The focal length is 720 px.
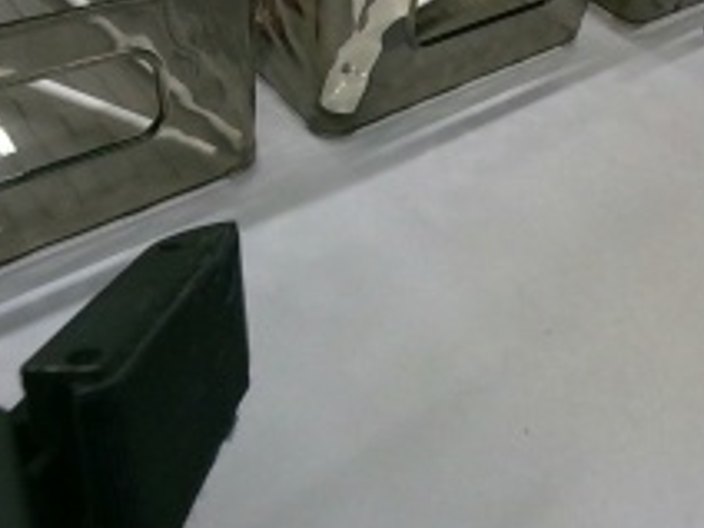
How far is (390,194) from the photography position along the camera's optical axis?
0.845 ft

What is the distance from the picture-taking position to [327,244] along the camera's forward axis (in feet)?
0.790

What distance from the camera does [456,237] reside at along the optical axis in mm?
246

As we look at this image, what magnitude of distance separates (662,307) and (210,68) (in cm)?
16.3

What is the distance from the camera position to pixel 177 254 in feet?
0.304

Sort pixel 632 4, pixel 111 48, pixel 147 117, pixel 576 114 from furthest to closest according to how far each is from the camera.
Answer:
pixel 632 4 → pixel 576 114 → pixel 147 117 → pixel 111 48

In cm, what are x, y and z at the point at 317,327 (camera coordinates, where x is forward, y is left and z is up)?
(22.0, 1.0, -1.9)

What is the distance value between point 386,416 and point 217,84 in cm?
11.1

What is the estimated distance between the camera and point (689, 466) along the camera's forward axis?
19.6 centimetres

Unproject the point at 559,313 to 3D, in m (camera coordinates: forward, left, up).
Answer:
(0.228, -0.067, -0.016)

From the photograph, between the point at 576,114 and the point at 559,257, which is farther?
the point at 576,114

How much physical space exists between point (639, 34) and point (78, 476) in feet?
1.136

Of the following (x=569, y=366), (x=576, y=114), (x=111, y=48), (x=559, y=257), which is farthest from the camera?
(x=576, y=114)

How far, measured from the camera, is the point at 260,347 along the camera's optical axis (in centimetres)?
21.4

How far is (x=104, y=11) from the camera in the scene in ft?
0.608

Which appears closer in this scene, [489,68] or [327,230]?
[327,230]

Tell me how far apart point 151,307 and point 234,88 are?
161 millimetres

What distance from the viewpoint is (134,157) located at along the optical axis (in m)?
0.225

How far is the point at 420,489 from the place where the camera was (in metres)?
0.190

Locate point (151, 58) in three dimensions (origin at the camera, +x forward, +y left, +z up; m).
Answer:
(0.204, 0.055, 0.057)

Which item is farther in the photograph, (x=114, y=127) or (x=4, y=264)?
(x=114, y=127)

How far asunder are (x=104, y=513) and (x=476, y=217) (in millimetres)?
198

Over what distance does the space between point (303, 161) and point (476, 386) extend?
10.7 centimetres
